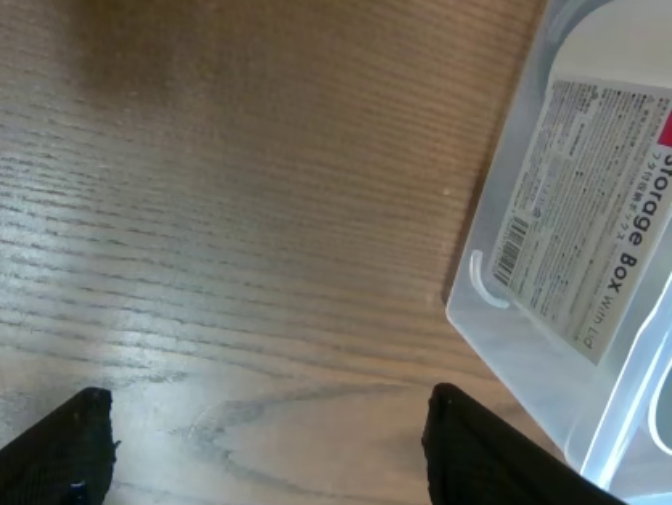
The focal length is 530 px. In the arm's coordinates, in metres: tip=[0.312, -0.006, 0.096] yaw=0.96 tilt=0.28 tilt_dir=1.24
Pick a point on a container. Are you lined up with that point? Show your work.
Container: pixel (584, 390)
Going straight down, the gripper lands at: (183, 215)
Error right in the picture ~ 0.101 m
Error up in the picture ~ -0.029 m
Picture right, in the arm's axes = (cos(yaw), sin(yaw)) = (cos(0.96), sin(0.96)) = (0.574, 0.819)
Picture up, in the arm's axes = (-sin(yaw), cos(yaw)) = (-0.819, 0.574)
Move = error right * picture right + error up * picture up = 0.101 * (0.574, 0.819) + (-0.029) * (-0.819, 0.574) = (0.082, 0.066) m
Goal = tip + move = (0.312, -0.006) + (0.082, 0.066) = (0.394, 0.060) m
Length of the move = sqrt(0.082**2 + 0.066**2) = 0.105 m
Lined up (within 0.02 m)? 0.105 >= 0.02, so no
